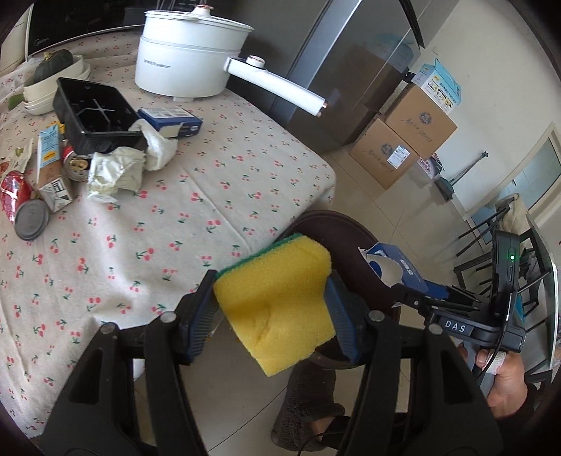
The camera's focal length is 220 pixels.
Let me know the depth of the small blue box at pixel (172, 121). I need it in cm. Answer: Approx. 25.1 centimetres
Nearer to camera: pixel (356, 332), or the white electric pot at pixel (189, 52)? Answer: Pixel (356, 332)
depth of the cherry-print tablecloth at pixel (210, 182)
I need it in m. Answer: Approx. 0.260 metres
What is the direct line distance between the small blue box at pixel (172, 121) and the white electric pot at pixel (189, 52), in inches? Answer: Approx. 6.2 inches
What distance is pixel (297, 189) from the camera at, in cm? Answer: Approx. 31.8 centimetres
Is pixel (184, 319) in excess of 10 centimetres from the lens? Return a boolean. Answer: False
